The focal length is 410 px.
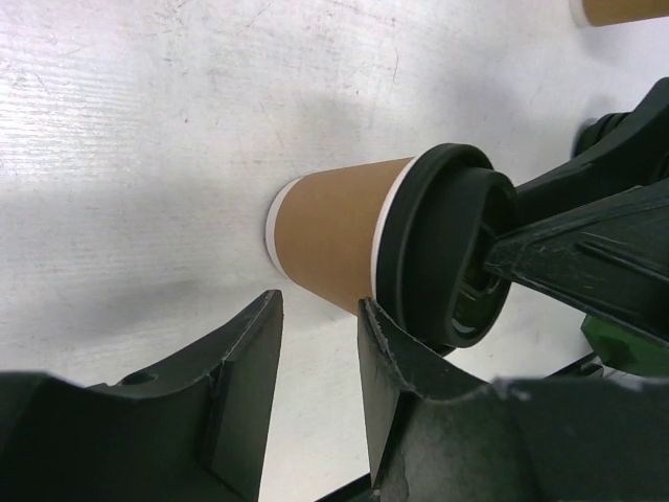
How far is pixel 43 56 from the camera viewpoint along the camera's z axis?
15.6 cm

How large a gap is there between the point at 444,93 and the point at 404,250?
20.1 cm

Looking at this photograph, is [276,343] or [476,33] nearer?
[276,343]

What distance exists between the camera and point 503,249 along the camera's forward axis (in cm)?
16.4

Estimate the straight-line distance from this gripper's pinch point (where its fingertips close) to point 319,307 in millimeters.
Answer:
108

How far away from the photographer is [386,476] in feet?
0.22

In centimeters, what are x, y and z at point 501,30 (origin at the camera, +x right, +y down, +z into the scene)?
(13.3, -17.7, 32.1)

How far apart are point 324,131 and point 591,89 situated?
34.9cm

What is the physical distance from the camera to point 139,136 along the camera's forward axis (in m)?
0.18

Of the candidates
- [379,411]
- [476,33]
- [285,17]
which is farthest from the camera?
[476,33]

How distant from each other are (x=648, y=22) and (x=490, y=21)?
32.5cm

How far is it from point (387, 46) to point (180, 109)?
0.456 feet

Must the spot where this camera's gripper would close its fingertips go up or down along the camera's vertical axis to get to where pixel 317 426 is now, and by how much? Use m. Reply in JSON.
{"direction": "down", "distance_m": 0.096}

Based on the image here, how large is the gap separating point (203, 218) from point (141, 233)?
0.03m

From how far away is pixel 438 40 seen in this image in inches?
11.08

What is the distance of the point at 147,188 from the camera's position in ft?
0.61

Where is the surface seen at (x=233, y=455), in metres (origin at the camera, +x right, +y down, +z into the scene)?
(-0.020, 0.040, 0.082)

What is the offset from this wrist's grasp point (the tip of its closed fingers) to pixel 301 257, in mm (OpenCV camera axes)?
(-9, -16, 42)

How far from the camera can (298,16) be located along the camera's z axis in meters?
0.22

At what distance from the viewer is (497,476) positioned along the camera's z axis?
0.105ft

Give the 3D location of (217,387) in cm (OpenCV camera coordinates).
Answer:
(-2.0, 2.4, 7.3)

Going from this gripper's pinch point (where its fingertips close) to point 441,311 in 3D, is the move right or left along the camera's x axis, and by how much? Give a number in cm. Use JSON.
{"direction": "right", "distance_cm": 4.2}

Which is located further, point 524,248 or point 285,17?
point 285,17

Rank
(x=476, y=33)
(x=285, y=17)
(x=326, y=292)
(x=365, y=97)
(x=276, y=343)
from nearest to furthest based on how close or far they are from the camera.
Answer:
(x=276, y=343) → (x=326, y=292) → (x=285, y=17) → (x=365, y=97) → (x=476, y=33)

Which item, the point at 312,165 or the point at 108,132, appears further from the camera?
the point at 312,165

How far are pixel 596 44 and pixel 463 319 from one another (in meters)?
0.41

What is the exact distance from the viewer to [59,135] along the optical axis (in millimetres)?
162
